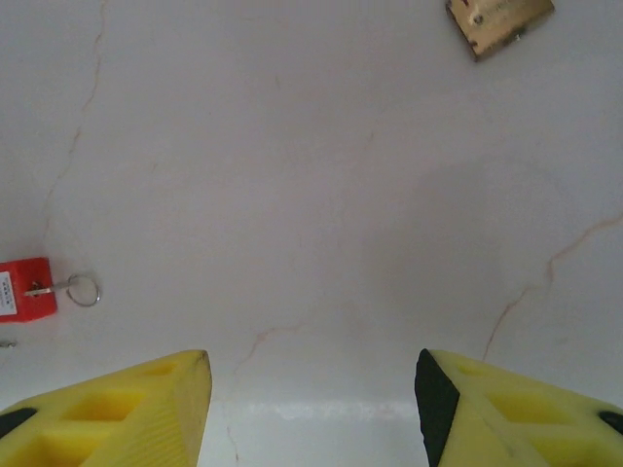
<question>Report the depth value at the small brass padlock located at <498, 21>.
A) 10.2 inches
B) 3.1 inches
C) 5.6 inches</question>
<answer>C) 5.6 inches</answer>
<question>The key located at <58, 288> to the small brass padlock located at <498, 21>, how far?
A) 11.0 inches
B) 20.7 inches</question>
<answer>A) 11.0 inches</answer>
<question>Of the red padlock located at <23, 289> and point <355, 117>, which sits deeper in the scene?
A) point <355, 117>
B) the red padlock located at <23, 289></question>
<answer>B) the red padlock located at <23, 289></answer>
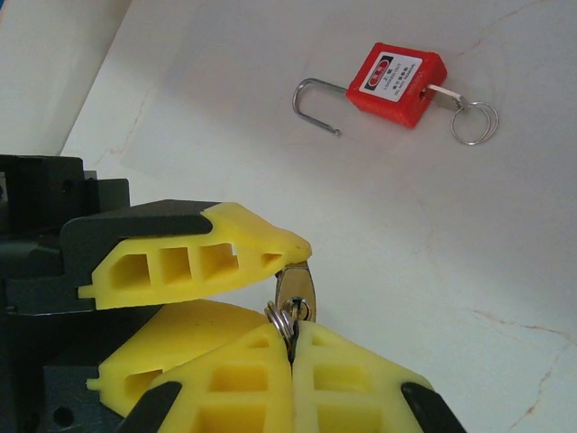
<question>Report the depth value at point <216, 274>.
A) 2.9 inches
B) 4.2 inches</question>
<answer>B) 4.2 inches</answer>
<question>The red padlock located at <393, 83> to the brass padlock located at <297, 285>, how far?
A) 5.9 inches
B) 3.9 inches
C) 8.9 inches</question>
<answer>A) 5.9 inches</answer>
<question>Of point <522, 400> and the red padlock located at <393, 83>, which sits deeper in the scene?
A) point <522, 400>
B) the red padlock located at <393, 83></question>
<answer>B) the red padlock located at <393, 83></answer>
